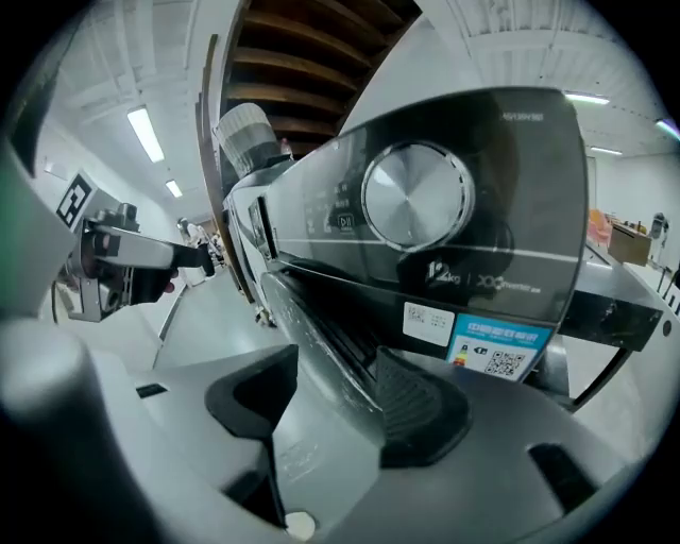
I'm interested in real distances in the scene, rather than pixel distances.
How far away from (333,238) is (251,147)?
1039mm

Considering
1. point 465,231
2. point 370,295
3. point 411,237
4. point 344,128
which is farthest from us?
point 344,128

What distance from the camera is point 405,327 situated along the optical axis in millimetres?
129

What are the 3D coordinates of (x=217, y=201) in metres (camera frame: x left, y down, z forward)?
(1.245, -0.697, 1.331)

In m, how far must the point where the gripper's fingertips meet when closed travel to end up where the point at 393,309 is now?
0.06

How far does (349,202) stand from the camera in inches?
4.93

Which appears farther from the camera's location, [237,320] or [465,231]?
[237,320]

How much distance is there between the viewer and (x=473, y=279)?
0.257 ft

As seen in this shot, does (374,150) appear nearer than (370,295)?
Yes

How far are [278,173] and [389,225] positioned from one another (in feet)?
2.67

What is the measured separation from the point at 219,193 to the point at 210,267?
9.673 ft

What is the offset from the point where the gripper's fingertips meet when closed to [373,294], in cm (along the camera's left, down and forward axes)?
(-3.8, -3.0, 3.6)

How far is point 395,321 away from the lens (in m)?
0.13

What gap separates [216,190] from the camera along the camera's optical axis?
1298 mm

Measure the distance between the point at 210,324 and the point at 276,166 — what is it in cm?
187.9

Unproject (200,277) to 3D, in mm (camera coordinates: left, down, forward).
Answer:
(3426, 201, 3222)

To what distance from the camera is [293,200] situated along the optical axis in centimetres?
18.9

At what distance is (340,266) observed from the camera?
162 mm

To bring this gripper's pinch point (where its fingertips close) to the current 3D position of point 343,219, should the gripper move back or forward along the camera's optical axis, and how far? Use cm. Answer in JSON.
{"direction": "forward", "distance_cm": 2.9}

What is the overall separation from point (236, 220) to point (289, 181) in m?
0.85

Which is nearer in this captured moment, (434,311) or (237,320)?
(434,311)

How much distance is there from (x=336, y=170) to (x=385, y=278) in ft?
0.33

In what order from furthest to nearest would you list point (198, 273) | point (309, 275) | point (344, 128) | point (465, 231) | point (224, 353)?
1. point (198, 273)
2. point (344, 128)
3. point (224, 353)
4. point (309, 275)
5. point (465, 231)

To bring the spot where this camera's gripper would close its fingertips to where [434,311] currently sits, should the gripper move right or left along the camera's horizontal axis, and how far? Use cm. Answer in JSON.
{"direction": "right", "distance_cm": 7.5}

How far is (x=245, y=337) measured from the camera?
126.4cm

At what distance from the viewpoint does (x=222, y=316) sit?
1681 mm

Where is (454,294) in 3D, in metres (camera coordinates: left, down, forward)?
(-0.074, 0.016, 0.090)
